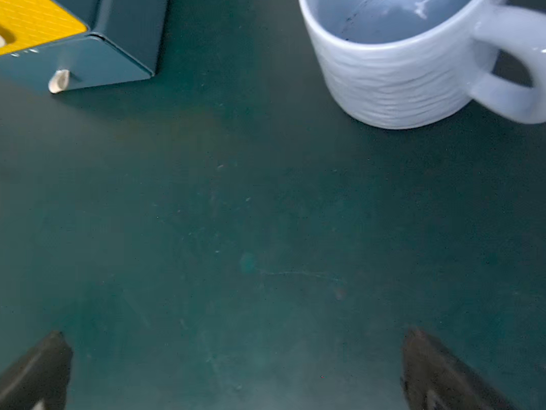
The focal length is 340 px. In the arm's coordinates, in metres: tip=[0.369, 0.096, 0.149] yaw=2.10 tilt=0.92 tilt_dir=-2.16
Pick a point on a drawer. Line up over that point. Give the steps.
Drawer: pixel (13, 18)
Going straight down, the gripper lands at: (343, 318)
Gap right in the picture: about -0.207 m
Gap up in the picture: about 0.203 m
Picture right, in the arm's axes = (cos(yaw), sin(yaw)) = (cos(2.10), sin(2.10)) = (-0.505, 0.863)
Picture up, in the arm's axes = (-sin(yaw), cos(yaw)) = (-0.863, -0.505)
Move = gap right * picture right + gap up * picture up = -0.207 * (-0.505, 0.863) + 0.203 * (-0.863, -0.505) = (-0.071, -0.281) m
Target = tip + move = (0.369, 0.096) + (-0.071, -0.281) = (0.298, -0.185) m
Length of the move = sqrt((-0.071)^2 + (-0.281)^2) = 0.290 m
Lined up already (within 0.02 m)? 0.290 >= 0.02, so no
